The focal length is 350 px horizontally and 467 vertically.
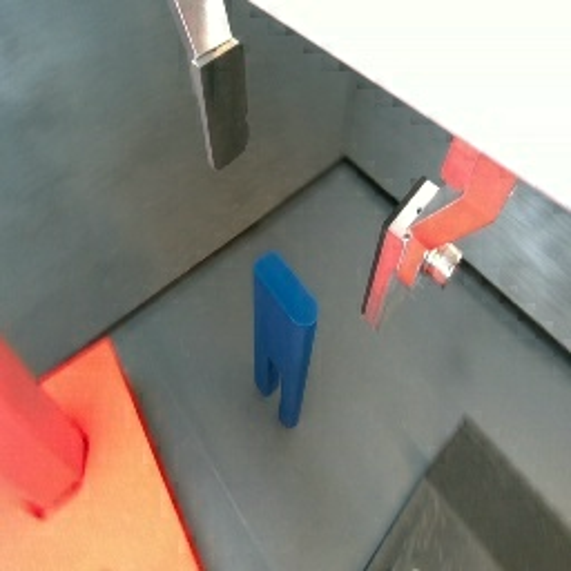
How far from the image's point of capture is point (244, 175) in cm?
31.4

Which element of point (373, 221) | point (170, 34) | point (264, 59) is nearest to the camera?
point (170, 34)

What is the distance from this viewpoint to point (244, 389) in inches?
10.04

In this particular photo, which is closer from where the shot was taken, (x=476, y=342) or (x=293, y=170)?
(x=476, y=342)

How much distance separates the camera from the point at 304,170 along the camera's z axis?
13.73 inches

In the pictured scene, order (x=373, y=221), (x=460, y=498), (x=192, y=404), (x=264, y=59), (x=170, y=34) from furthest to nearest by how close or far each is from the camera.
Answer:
(x=373, y=221), (x=264, y=59), (x=170, y=34), (x=192, y=404), (x=460, y=498)

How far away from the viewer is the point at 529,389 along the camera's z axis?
267 mm

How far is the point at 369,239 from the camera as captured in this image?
1.089ft

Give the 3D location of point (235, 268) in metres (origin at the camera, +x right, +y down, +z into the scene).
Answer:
(-0.038, -0.011, 0.307)

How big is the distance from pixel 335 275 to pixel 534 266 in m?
0.164

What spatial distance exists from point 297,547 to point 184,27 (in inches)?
8.33

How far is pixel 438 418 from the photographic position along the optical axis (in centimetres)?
25.2

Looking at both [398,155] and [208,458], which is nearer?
[208,458]

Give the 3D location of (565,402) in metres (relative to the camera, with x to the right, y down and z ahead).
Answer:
(0.219, 0.067, 0.264)

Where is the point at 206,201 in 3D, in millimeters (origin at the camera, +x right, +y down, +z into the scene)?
(-62, -54, 297)

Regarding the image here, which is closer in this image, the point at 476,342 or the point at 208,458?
the point at 208,458

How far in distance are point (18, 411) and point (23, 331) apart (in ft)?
0.434

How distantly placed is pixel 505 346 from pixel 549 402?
4.1cm

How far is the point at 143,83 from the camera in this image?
0.873ft

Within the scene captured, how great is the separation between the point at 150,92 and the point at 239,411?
195mm

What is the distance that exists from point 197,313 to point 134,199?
82 mm

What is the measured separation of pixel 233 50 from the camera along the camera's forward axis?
128mm

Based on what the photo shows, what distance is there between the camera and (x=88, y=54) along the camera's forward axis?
246 millimetres
